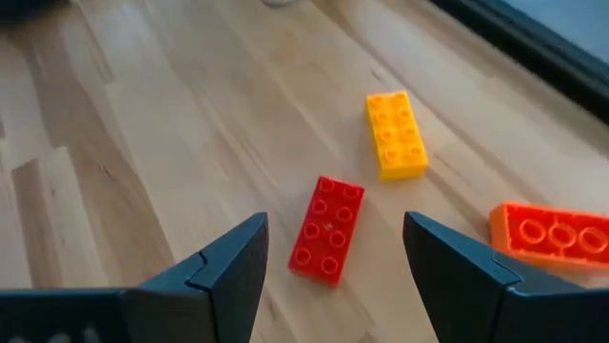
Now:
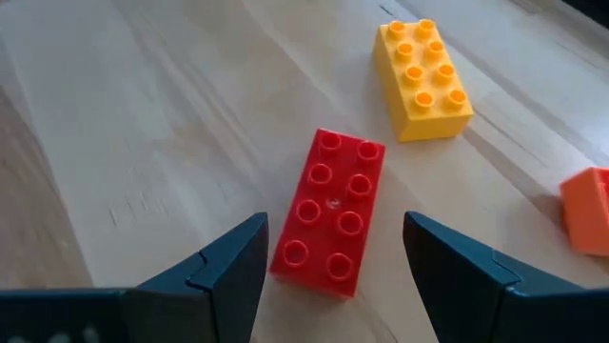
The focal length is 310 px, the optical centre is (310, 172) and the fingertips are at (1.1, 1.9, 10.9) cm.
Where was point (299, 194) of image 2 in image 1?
[306, 220]
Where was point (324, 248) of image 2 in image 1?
[320, 254]
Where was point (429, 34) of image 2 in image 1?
[401, 104]
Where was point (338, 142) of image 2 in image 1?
[331, 186]
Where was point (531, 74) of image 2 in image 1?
[482, 127]
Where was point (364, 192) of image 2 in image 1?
[348, 219]
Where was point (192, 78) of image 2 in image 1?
[236, 134]
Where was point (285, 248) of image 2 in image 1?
[296, 253]
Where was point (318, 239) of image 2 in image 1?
[317, 248]
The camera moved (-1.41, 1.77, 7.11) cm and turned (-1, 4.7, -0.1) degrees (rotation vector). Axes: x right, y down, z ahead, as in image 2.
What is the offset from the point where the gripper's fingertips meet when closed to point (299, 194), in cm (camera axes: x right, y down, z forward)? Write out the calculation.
Match in image 1: (306, 220)
Lens distortion: small
Corrected for the turn = (306, 220) rotated by (1, -4.7, 0.1) degrees = (280, 215)
Parallax in y = 215 - 194 = 21 px
Pixels from centre = 215 - 172 = 43 px
Depth = (focal length × move down - pixels from centre × move ahead) / parallax = (310 × 1.77 - 43 × 7.11) / 21 = (548.7 - 305.73) / 21 = 242.97 / 21 = 11.6 cm
Right of the camera = (x - centre x) × depth / focal length = (299 - 310) × 11.6 / 310 = -0.4 cm
Down from the camera = (y - centre y) × depth / focal length = (194 - 172) × 11.6 / 310 = 0.8 cm
Offset = (right, down, depth) - fingertips = (-0.4, 0.8, 11.6) - (1.1, 1.9, 10.9) = (-1.5, -1.1, 0.7) cm
Between the fingers? maybe
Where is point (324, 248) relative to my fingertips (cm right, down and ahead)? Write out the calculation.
Match in image 1: (320, 254)
Lens distortion: small
Corrected for the turn = (320, 254) rotated by (1, -4.7, 0.1) degrees = (294, 248)
Parallax in x = 294 - 324 = -30 px
Pixels from centre = 294 - 310 = -16 px
Depth = (focal length × move right - pixels from centre × move ahead) / parallax = (310 × (-1.41) - (-16) × 7.11) / (-30) = (-437.1 - (-113.76)) / (-30) = -323.34 / (-30) = 10.8 cm
Right of the camera = (x - centre x) × depth / focal length = (324 - 310) × 10.8 / 310 = 0.5 cm
Down from the camera = (y - centre y) × depth / focal length = (248 - 172) × 10.8 / 310 = 2.6 cm
Offset = (right, down, depth) - fingertips = (0.5, 2.6, 10.8) - (1.1, 1.9, 10.9) = (-0.6, 0.7, -0.1) cm
Between the fingers? yes
